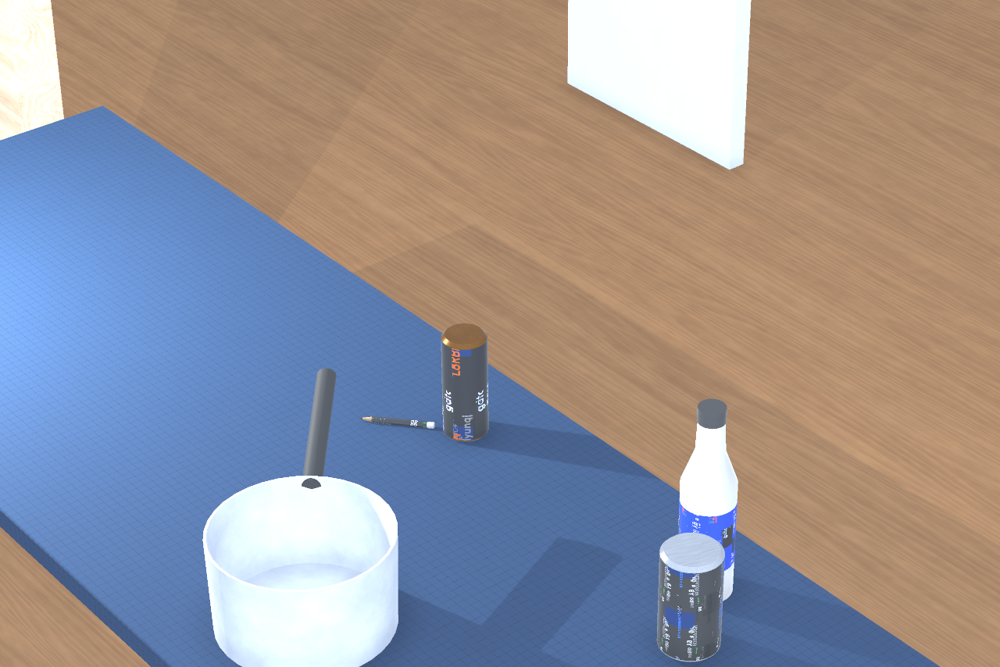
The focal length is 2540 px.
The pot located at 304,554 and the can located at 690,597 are 44 centimetres apart.
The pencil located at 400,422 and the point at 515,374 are 159 centimetres apart.
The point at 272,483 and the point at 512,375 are 189 centimetres apart.
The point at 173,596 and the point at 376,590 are 26 centimetres apart.
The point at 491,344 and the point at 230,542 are 199 centimetres apart.
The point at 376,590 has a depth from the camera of 257 centimetres.
